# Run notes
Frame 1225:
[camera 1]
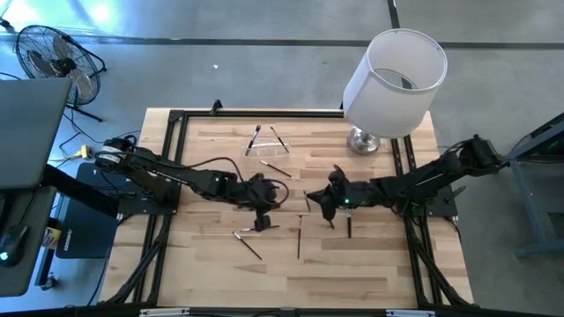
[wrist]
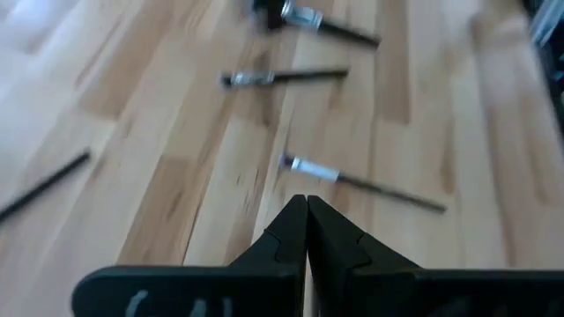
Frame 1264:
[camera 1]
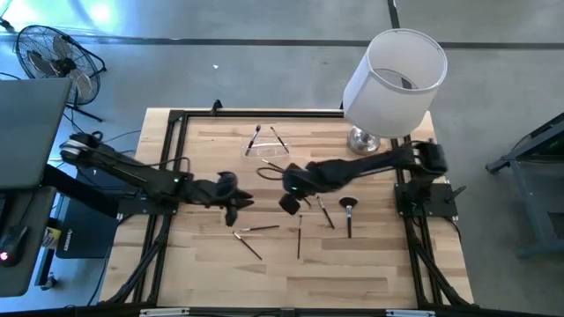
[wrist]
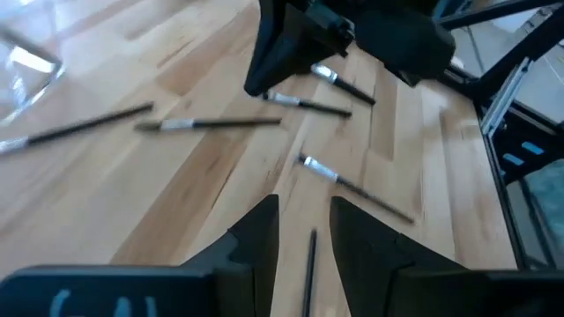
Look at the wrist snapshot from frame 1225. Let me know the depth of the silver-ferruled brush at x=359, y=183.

roughly 0.251 m

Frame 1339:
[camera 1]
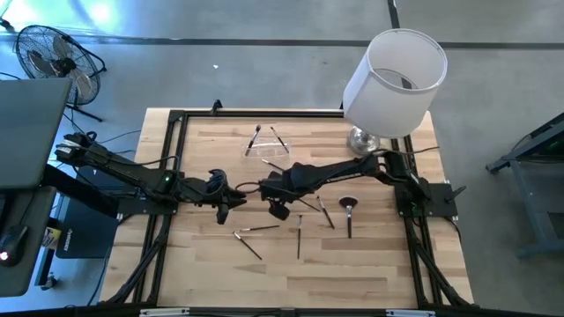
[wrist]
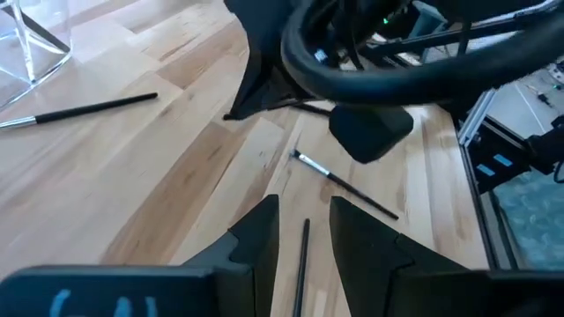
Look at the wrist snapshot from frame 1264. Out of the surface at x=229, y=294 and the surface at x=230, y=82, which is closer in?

the surface at x=229, y=294

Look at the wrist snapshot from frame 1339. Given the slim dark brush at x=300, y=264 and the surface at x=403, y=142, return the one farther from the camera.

the surface at x=403, y=142

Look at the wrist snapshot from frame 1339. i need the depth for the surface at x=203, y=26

roughly 0.417 m

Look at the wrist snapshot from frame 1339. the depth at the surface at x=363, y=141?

roughly 0.174 m

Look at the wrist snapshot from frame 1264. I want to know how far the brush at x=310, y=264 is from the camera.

roughly 0.252 m

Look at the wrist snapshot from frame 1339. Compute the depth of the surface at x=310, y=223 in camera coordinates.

roughly 0.290 m

